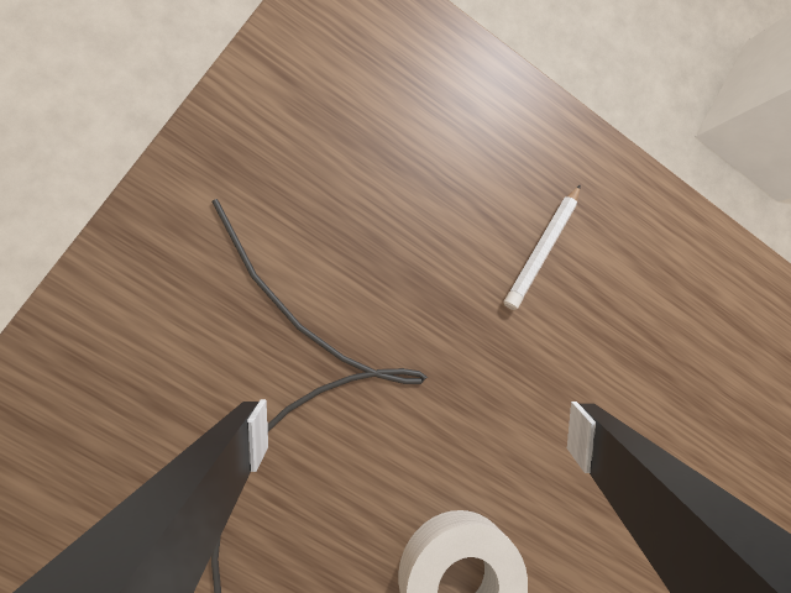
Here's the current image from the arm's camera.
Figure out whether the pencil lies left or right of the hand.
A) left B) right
B
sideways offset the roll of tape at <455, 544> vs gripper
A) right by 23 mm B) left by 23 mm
A
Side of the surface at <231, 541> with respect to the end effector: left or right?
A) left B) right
A
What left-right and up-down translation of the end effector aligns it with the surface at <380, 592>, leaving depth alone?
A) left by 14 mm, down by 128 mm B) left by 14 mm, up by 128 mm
A
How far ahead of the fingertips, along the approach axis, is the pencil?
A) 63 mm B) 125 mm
B
